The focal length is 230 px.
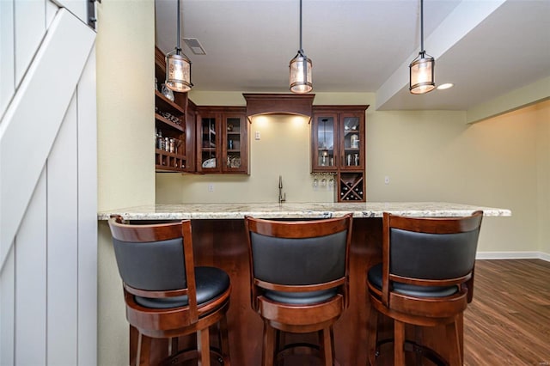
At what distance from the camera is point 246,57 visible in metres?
2.56

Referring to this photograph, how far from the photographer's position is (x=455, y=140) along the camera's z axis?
3600 millimetres

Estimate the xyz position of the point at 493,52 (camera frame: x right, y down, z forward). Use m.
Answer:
(1.90, -1.13, 1.99)

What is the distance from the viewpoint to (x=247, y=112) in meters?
3.21

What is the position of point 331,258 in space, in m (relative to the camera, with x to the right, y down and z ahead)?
(0.22, 0.29, 0.89)

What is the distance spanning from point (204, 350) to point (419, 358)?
4.05 ft

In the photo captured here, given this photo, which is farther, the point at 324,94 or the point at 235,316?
the point at 324,94

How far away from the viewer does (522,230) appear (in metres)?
3.61

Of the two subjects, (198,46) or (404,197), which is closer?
(198,46)

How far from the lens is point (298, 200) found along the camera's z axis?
3.57m

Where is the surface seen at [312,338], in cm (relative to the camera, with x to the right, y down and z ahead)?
(22, 92, 135)

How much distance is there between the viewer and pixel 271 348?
96 centimetres

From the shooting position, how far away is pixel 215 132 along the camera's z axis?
10.7ft

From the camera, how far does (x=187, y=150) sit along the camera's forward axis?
285cm

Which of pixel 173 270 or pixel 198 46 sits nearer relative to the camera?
pixel 173 270

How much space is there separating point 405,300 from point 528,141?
4505 millimetres

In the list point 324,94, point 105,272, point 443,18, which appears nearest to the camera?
point 105,272

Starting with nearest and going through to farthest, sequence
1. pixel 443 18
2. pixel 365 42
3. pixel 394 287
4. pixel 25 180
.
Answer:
pixel 25 180
pixel 394 287
pixel 443 18
pixel 365 42

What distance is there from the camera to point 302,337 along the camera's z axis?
1353mm

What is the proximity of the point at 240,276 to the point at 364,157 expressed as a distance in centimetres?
262

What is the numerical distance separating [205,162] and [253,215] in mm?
2408

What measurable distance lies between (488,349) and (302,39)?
2958 mm

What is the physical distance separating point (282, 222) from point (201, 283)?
1.60 ft
